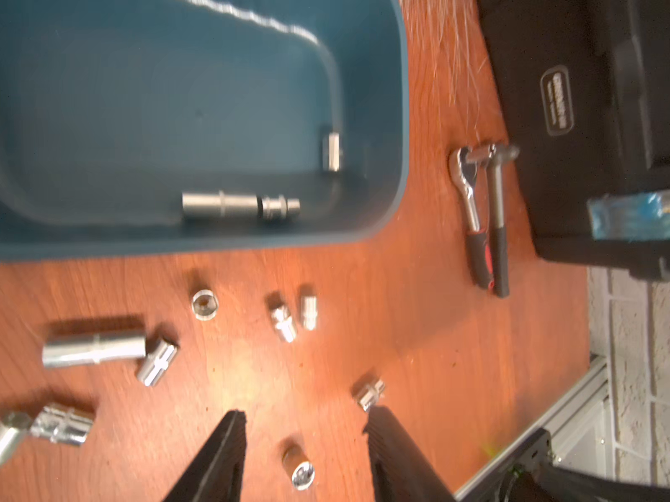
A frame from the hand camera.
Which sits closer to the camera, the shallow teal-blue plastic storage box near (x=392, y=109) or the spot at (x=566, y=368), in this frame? the shallow teal-blue plastic storage box near (x=392, y=109)
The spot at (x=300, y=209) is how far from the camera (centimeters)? roughly 21.1 cm
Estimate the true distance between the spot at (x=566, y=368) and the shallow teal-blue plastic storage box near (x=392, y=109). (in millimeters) roughly 517 mm
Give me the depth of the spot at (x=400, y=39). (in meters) roughly 0.184 m
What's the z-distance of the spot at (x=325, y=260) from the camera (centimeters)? roughly 24.2 cm
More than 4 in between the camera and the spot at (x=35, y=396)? yes
